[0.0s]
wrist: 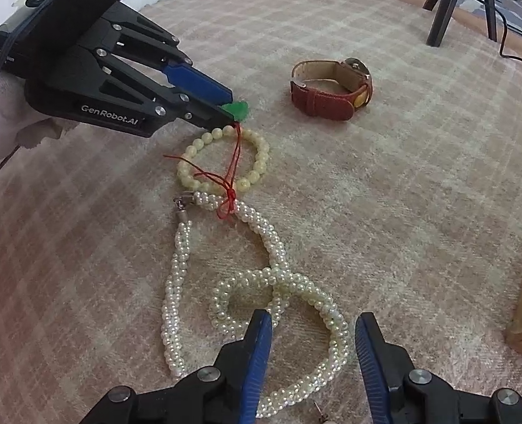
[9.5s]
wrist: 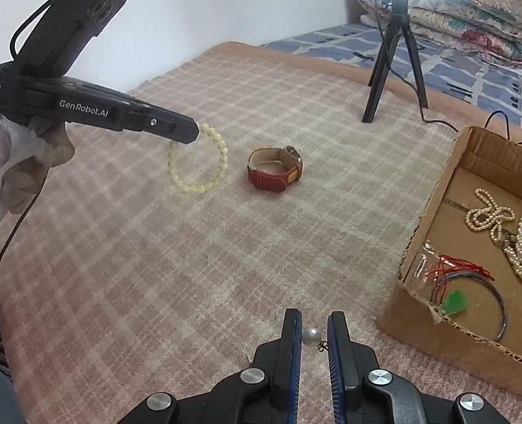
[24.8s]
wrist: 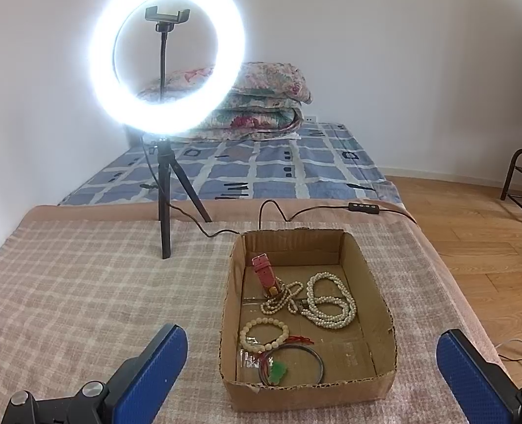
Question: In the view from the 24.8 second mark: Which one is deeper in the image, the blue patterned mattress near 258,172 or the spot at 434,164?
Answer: The spot at 434,164

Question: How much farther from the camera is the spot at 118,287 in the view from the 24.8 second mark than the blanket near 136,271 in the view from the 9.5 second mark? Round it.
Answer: 0.17 metres

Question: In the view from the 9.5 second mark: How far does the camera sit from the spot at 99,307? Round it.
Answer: 0.24 metres

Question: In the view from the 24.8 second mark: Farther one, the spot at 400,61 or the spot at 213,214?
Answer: The spot at 400,61

